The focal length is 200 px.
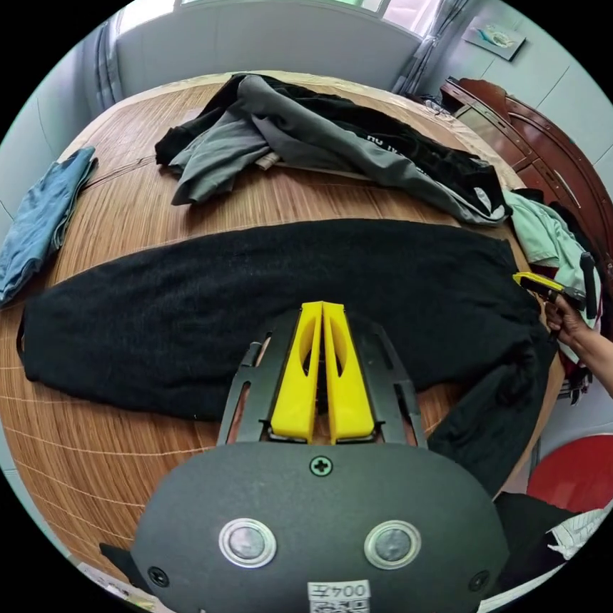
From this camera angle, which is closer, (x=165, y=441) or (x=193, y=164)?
(x=165, y=441)

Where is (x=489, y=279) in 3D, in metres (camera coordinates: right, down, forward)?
(0.347, -0.053, 0.282)

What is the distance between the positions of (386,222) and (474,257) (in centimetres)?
20.5

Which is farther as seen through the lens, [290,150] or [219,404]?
[290,150]

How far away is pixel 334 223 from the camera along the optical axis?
0.826 ft

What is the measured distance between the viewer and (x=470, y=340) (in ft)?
0.743

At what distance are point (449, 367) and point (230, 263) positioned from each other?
296mm

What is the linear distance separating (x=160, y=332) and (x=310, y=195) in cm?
28.1

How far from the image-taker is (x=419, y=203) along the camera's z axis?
35.2 cm

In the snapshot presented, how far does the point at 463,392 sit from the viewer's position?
8.92 inches

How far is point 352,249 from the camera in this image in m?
0.245

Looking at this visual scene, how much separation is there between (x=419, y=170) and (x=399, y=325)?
1.197 ft

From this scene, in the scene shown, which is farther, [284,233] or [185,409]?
[284,233]

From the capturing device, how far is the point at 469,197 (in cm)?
38.0

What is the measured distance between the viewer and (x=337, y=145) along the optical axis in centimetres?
26.4

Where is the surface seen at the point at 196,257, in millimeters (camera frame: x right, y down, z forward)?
(-125, -55, 207)

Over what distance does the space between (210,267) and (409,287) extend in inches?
9.67

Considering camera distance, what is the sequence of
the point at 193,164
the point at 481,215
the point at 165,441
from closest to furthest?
the point at 165,441
the point at 193,164
the point at 481,215

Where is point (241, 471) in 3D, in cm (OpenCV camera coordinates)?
(-1.9, 4.6, 4.4)

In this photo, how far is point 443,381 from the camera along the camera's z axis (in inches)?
8.19

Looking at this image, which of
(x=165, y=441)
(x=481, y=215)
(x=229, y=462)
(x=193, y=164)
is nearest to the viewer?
(x=229, y=462)

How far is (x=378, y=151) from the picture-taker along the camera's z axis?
30.0 centimetres

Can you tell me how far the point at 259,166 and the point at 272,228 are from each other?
0.148 meters
